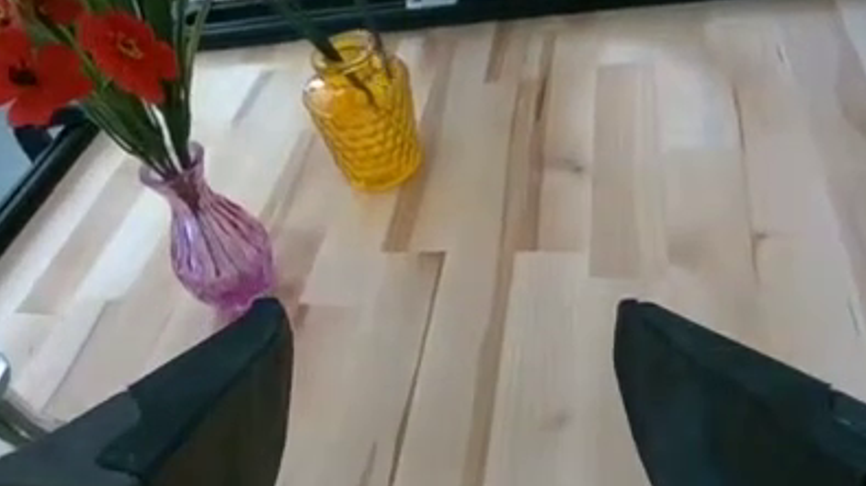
Q1. Copying the photo's arrangement of the red flower at <31, 77> and the yellow vase at <358, 101> onto a shelf, which side would the red flower at <31, 77> occupy, left or right?
A1. Left

Q2. Taking horizontal pixel position as a number rising toward the right, does the yellow vase at <358, 101> score lower than the red flower at <31, 77>?
A2. No

Q3. Moving sideways at a steady speed, the purple vase at <222, 252> would exit the picture quickest by heading which way, right or left?
A3. Left

Q4. For the yellow vase at <358, 101> and the red flower at <31, 77> to be equally far from the camera by moving only the yellow vase at <358, 101>, should the yellow vase at <358, 101> go toward the camera or away from the camera?
A4. Toward the camera

Q5. To make 'the yellow vase at <358, 101> is ___ the camera than the red flower at <31, 77>' true, which would you put in the blank, closer to or farther from?
A5. Farther from

